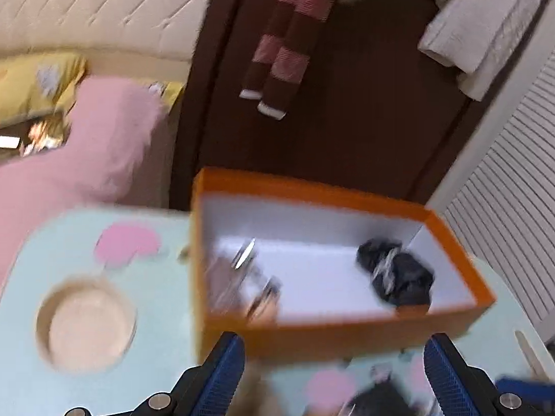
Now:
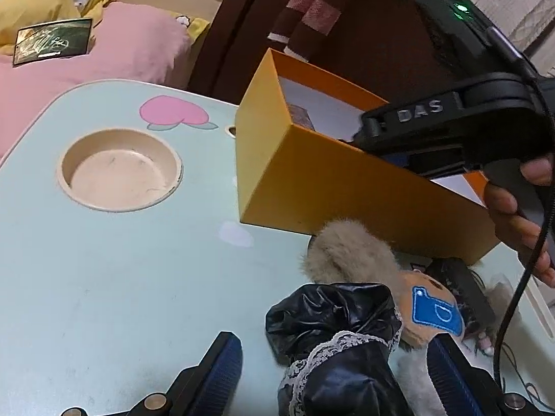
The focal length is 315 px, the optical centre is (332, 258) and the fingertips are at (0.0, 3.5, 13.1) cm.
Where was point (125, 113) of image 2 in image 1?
[84, 253]
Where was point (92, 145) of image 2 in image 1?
[59, 298]
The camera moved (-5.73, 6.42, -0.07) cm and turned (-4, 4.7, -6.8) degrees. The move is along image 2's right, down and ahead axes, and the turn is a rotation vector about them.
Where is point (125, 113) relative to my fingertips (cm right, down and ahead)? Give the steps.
Match in image 1: (84, 253)
Lens distortion: too large to triangulate
Estimated depth ≈ 17.2 cm
Right of the camera ≈ -14.9 cm
Down from the camera ≈ -10.4 cm
Offset = (right, down, depth) − fingertips = (-14.9, -10.4, 17.2) − (0.0, 3.5, 13.1) = (-14.9, -13.9, 4.1) cm
Would the fingertips close on that exact spot? no
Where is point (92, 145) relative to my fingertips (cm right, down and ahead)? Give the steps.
Match in image 1: (59, 298)
Lens distortion: too large to triangulate
Estimated depth ≈ 13.9 cm
Right of the camera ≈ -14.4 cm
Down from the camera ≈ -6.8 cm
Offset = (right, down, depth) − fingertips = (-14.4, -6.8, 13.9) − (0.0, 3.5, 13.1) = (-14.4, -10.3, 0.8) cm
Would the fingertips close on that exact spot? no
